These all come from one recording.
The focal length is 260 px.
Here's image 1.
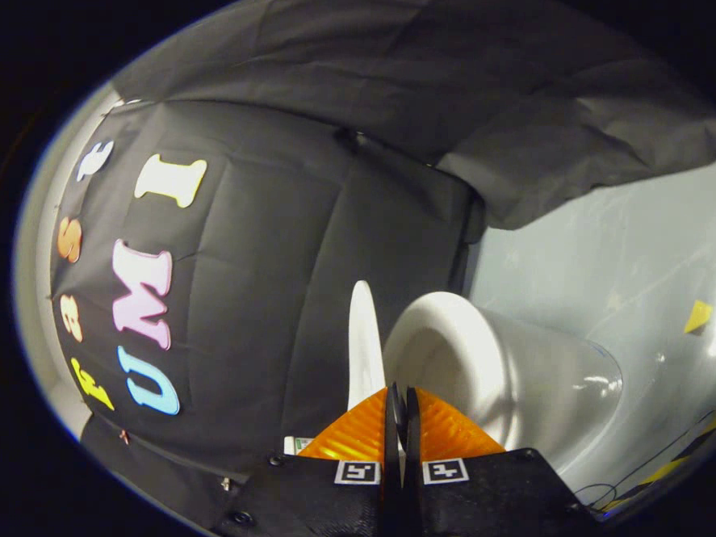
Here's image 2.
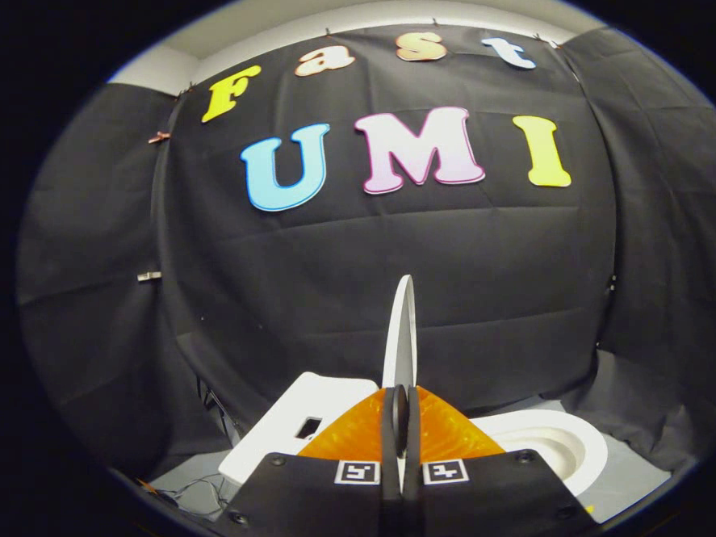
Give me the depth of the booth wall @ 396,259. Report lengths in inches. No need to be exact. ~29 inches.
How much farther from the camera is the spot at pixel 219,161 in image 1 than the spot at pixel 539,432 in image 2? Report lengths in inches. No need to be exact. 12 inches.
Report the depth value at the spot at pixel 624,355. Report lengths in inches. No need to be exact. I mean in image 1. ~10 inches.
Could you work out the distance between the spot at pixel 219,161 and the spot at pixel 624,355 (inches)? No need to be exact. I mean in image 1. ~43 inches.
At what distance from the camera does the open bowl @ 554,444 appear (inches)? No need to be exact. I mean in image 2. ~12 inches.
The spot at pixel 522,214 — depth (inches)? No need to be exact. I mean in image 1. ~26 inches.
